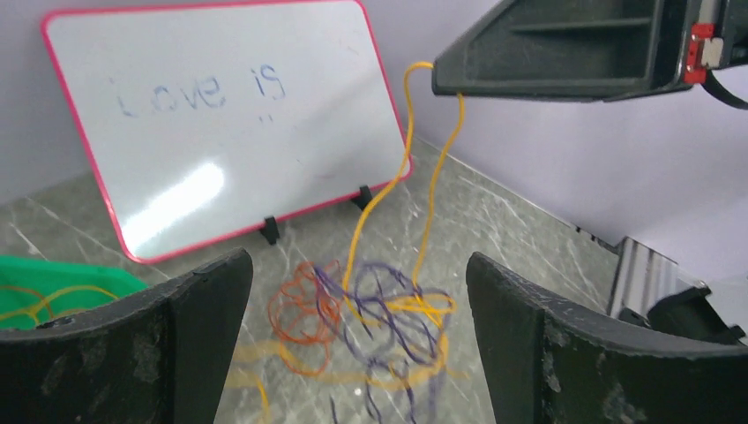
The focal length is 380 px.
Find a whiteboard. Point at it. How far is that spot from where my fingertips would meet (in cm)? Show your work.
Where the fingertips would meet: pixel (357, 259), depth ≈ 14.9 cm
Whiteboard: pixel (232, 105), depth ≈ 49.9 cm
Forward = object depth − fingertip depth = 49.9 − 14.9 = 35.0 cm
Right of the fingertips ≈ -17.9 cm
Down from the fingertips ≈ -16.0 cm
Total distance = √(forward² + right² + down²) = √(35.0² + (-17.9)² + (-16.0)²) = 42.4 cm
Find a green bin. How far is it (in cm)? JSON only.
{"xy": [34, 278], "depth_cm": 35.2}
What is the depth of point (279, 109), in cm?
52.8
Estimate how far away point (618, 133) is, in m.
0.626
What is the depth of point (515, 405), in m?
0.099
